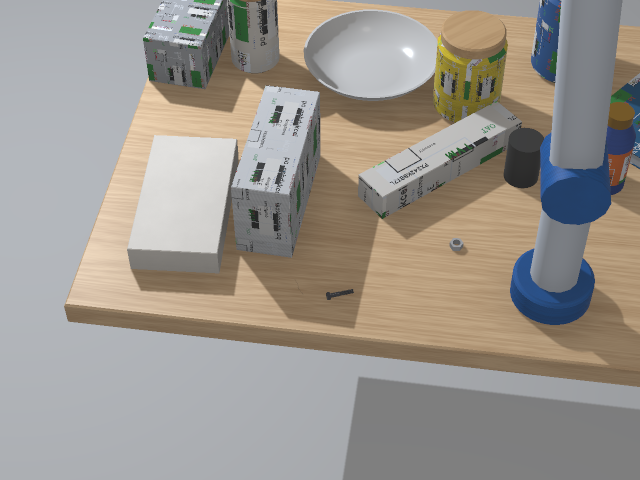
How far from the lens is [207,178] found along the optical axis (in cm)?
135.0

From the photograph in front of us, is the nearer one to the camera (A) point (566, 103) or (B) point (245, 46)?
(A) point (566, 103)

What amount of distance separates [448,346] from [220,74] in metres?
0.491

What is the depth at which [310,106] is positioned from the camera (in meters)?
1.331

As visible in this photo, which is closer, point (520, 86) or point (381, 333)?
point (381, 333)

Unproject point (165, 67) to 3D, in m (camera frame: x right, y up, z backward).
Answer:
(-0.188, 0.209, -1.486)

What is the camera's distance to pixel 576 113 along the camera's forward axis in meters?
1.057

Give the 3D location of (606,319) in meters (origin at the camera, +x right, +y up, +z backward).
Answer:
(0.294, -0.082, -1.257)

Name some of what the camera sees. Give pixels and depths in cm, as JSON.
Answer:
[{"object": "box", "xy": [437, 160], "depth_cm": 136.2}]

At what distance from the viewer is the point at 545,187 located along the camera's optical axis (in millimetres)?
1117

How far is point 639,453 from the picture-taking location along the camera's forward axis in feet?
6.110

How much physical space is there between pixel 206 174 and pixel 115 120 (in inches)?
41.76

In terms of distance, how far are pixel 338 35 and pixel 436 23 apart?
13.5cm

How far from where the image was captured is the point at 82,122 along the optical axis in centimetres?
236.5

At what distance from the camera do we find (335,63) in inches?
59.92

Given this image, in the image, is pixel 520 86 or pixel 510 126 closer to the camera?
pixel 510 126

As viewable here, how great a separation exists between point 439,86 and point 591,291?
12.93 inches

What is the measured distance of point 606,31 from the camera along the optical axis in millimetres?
992
